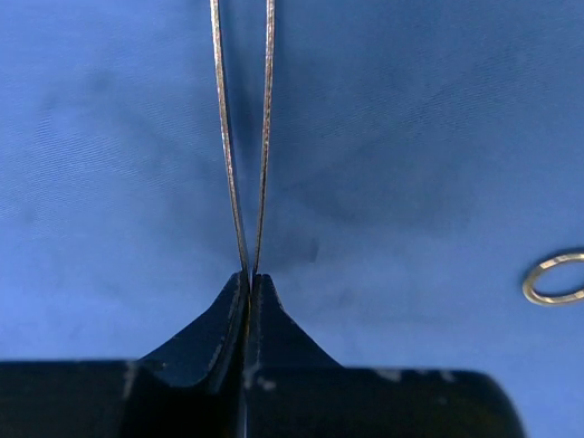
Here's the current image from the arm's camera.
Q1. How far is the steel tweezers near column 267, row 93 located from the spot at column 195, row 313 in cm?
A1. approximately 10.3 cm

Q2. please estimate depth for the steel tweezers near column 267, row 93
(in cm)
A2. approximately 10.7 cm

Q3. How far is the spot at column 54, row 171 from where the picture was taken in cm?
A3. approximately 12.8 cm

